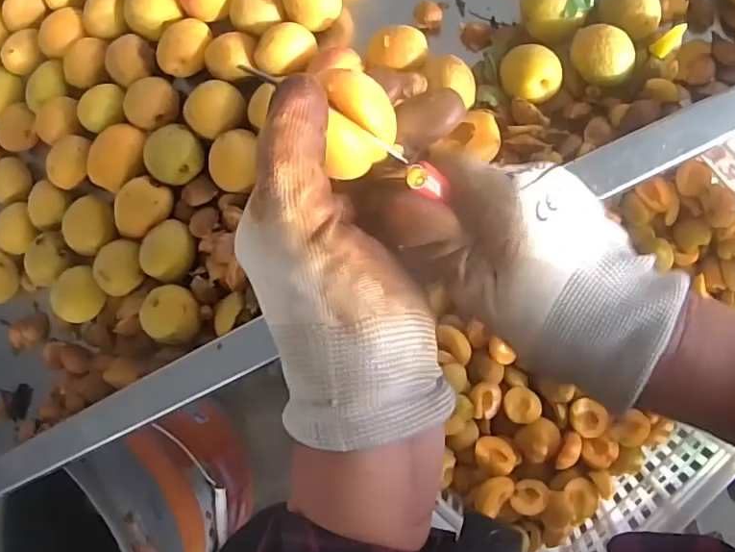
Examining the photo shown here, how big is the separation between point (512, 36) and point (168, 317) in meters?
0.29

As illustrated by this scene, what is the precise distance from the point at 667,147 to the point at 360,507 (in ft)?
0.82

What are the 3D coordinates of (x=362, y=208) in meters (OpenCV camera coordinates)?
(-0.002, -0.029, 0.251)

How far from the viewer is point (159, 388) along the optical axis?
34.9cm

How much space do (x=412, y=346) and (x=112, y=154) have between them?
276 mm

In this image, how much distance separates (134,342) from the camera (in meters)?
0.39

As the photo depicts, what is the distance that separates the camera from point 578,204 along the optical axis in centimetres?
23.5

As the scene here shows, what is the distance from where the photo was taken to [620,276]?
227 mm

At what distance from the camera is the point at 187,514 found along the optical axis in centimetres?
57.4

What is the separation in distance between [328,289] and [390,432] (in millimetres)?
55

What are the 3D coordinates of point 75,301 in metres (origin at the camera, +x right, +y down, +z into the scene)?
(-0.210, 0.016, 0.387)

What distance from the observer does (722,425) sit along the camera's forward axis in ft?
0.70

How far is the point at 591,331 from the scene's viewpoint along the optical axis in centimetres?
22.2

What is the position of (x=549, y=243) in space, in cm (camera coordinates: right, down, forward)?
(7.1, -1.3, 22.3)

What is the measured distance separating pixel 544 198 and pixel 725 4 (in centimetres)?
26.7

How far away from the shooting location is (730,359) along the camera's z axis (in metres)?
0.21

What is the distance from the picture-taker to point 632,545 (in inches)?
16.03
